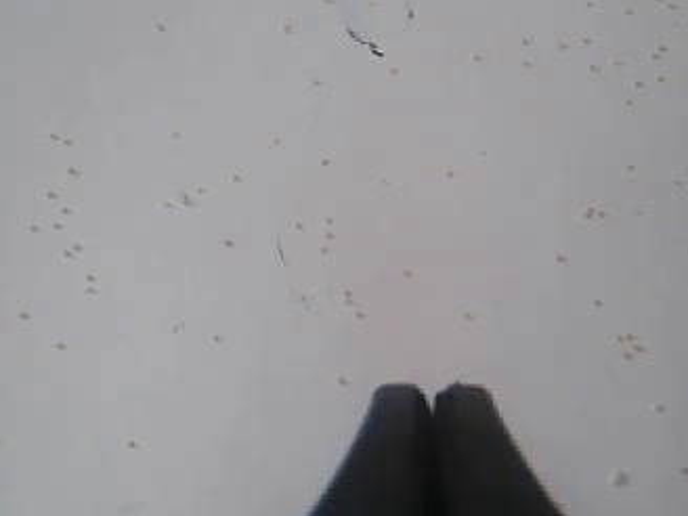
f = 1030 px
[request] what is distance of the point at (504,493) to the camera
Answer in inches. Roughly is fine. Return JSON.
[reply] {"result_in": 4}
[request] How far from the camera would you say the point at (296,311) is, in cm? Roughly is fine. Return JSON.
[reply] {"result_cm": 30}
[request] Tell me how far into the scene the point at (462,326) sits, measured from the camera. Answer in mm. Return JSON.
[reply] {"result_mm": 294}
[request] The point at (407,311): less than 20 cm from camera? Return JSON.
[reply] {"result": false}
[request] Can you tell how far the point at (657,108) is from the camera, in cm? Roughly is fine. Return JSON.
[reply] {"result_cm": 30}
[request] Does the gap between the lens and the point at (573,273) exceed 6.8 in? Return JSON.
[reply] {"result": true}
